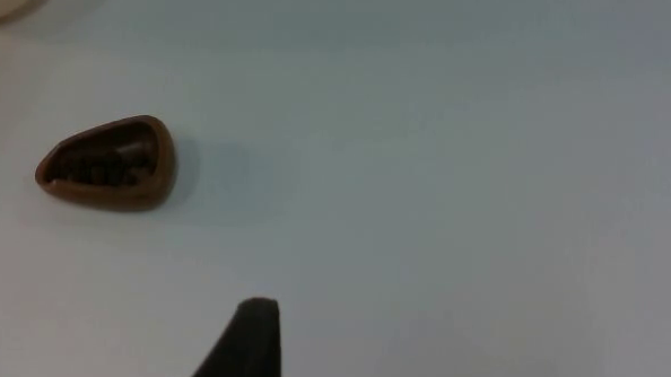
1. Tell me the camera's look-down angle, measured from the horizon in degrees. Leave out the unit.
53
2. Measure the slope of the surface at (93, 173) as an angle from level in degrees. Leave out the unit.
14
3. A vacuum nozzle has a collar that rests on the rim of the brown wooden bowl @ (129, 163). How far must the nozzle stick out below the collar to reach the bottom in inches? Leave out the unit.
0.8
